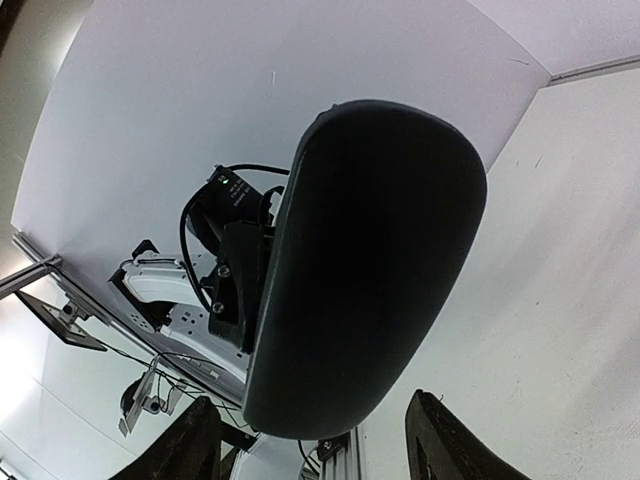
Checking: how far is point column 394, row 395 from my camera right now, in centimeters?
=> Roughly 48 centimeters from the viewpoint.
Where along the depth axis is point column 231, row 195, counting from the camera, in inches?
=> It's roughly 11 inches from the lens.
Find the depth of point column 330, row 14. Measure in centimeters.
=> Roughly 58 centimeters.
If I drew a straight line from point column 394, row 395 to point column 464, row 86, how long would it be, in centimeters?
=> ~59 centimeters
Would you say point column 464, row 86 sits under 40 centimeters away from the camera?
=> no
